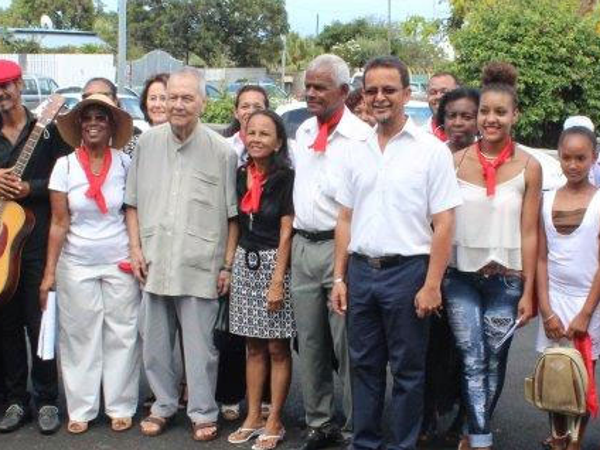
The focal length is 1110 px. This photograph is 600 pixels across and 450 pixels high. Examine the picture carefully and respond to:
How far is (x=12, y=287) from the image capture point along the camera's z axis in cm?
563

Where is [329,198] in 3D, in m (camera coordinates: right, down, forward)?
(0.13, -0.12, 5.12)

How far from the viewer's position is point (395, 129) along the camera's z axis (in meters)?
4.92

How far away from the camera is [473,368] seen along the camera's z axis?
199 inches

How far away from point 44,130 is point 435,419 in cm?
248

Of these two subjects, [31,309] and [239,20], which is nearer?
[31,309]

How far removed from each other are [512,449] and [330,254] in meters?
1.36

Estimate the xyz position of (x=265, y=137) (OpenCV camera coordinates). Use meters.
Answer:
(-0.17, -0.42, 5.37)

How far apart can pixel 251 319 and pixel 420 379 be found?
3.08 feet

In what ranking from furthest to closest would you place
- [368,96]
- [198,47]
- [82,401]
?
[198,47]
[82,401]
[368,96]

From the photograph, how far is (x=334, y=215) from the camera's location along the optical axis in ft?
16.9

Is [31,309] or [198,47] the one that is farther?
[198,47]

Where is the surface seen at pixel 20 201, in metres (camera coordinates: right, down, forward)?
(-1.42, -0.12, 5.65)

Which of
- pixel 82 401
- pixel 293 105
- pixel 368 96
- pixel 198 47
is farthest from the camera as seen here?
pixel 198 47

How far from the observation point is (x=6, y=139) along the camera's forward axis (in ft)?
18.7

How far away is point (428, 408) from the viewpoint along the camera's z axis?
18.5 feet

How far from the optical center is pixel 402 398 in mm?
5007

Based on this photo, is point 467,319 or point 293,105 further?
point 293,105

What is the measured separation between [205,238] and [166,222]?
213 mm

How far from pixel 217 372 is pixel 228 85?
3719cm

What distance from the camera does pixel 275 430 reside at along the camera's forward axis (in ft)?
18.2

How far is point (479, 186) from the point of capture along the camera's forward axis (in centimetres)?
502

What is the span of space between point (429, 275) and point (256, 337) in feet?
3.52
